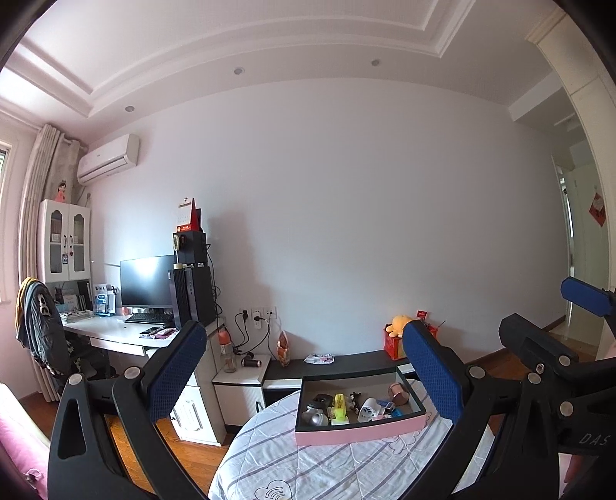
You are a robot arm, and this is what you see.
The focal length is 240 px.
how about the surface at (264, 109), is it farther than 0.8 meters from the camera
yes
Depth check: is the surface at (178, 141) in front of the surface at (183, 233) from the camera's point of view?
no
Please tell me the depth of the surface at (498, 311) as seen from the camera.
1.52 meters
what depth is the surface at (379, 259) at
1.56 meters
Say which is more distant from the camera: the surface at (349, 147) or the surface at (198, 253).
the surface at (349, 147)
I want to know how far the surface at (178, 141) is from the surface at (183, 233).
0.94 meters
Estimate the real-world distance between the surface at (349, 147) and the surface at (264, 109).
0.75 meters
